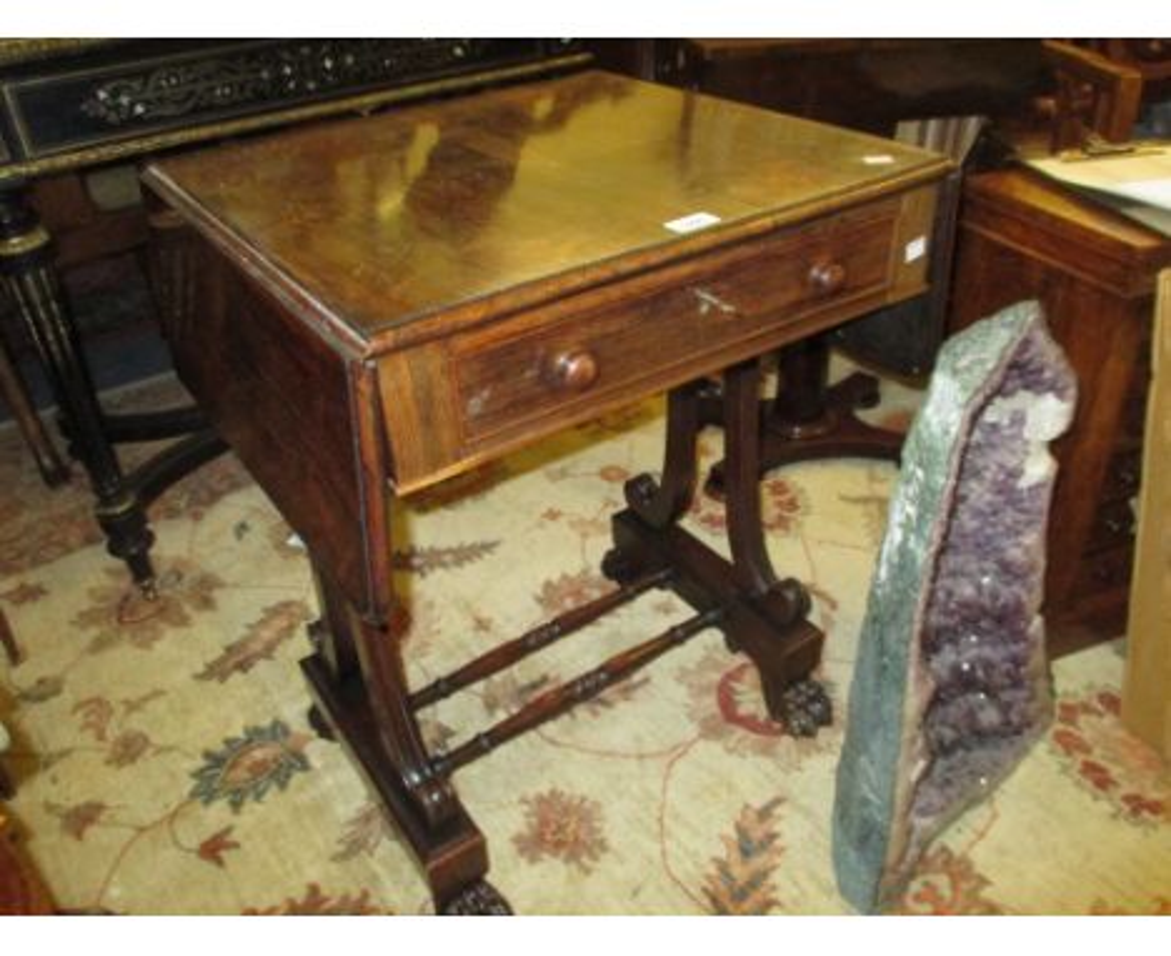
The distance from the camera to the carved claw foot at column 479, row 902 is 1.6 m.
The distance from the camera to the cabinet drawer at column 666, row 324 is 1.3 m.
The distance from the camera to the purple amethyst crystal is 1.5 m.
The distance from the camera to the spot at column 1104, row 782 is 1.7 m.
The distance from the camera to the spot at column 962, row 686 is 1.5 m.
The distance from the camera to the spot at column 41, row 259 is 1.8 m.
